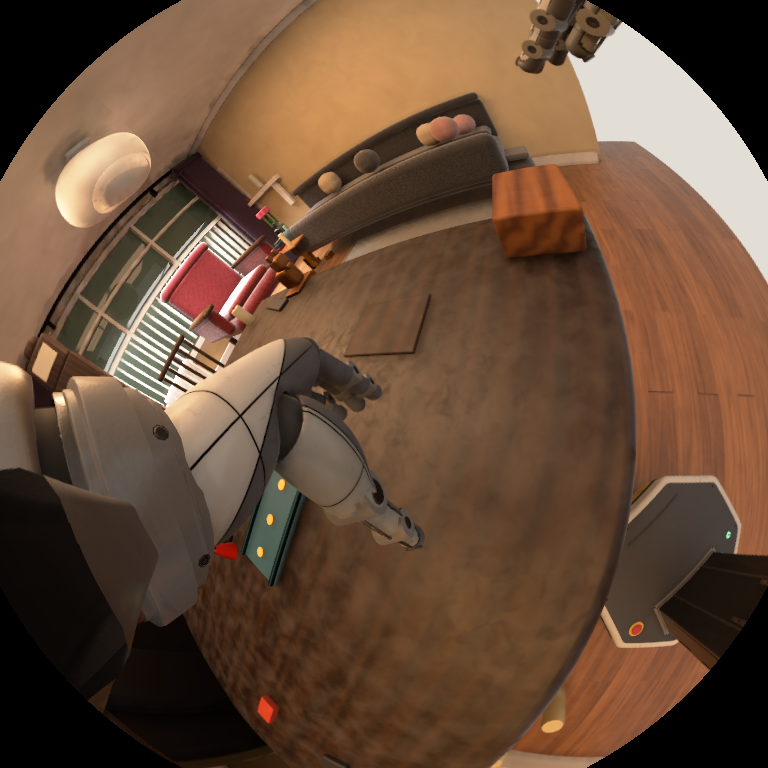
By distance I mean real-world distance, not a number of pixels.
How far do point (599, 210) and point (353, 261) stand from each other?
1.96 m

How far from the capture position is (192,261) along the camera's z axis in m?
2.39

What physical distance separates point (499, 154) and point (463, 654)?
2.42 meters

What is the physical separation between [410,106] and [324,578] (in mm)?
3402

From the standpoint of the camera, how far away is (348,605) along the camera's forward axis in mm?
261

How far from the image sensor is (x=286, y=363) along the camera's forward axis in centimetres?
9.7

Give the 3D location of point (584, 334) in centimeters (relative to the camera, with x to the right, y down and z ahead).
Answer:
(25.5, -6.3, 26.1)

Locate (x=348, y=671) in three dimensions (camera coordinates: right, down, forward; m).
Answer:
(-0.049, 0.396, 0.199)

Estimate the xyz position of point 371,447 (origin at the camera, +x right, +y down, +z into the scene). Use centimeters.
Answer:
(-1.8, 9.2, 37.0)

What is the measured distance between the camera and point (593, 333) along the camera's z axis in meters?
0.25

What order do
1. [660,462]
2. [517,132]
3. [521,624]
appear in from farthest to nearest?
[517,132]
[660,462]
[521,624]

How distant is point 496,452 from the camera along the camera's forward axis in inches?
10.60

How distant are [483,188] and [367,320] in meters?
2.68

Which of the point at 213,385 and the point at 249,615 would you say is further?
the point at 249,615

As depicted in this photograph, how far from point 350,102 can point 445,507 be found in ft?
11.45

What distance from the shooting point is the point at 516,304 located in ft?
1.12

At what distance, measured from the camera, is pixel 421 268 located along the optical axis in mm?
511

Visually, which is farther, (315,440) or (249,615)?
(249,615)

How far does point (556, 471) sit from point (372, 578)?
25.3 cm

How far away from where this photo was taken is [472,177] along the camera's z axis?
1527 mm

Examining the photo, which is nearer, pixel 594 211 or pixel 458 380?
pixel 458 380

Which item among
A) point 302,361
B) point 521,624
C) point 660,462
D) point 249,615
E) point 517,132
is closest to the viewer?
point 302,361

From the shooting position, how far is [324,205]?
2227 mm
